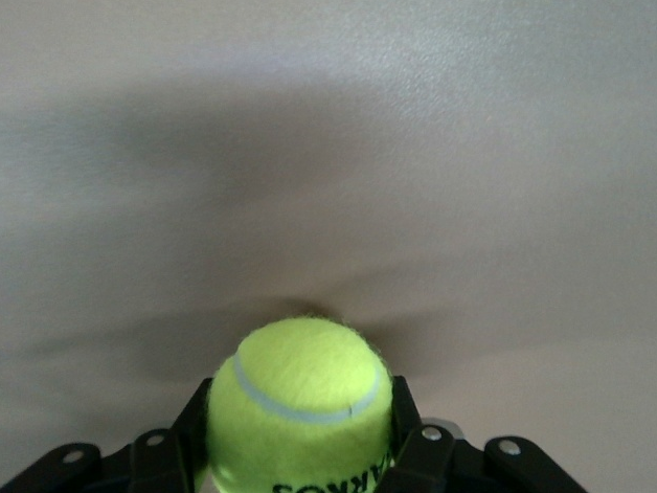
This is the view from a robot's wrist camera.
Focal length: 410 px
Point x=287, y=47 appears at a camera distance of 13.5 cm.
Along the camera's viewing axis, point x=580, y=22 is 13.5 cm out.
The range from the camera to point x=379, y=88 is 14.0 cm.
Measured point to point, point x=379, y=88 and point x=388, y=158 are 2.5 cm apart.
